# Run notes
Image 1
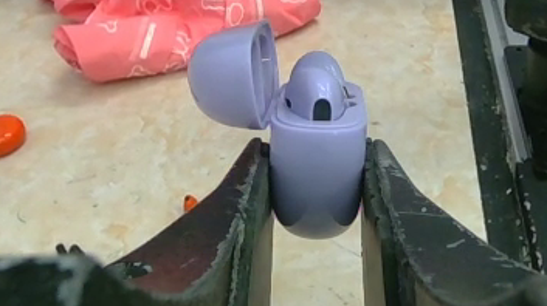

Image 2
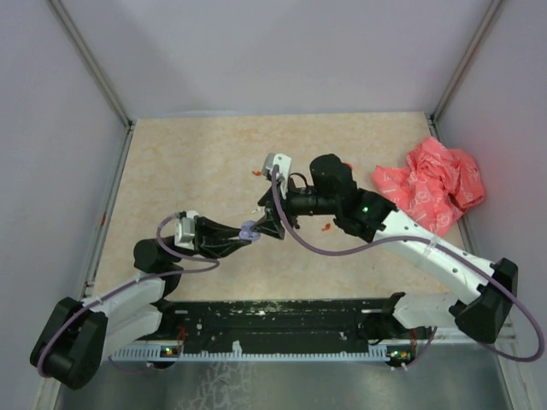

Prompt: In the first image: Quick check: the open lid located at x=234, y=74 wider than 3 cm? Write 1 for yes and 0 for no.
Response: 0

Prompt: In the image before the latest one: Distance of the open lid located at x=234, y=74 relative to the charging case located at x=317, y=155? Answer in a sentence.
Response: It's about 2.3 cm.

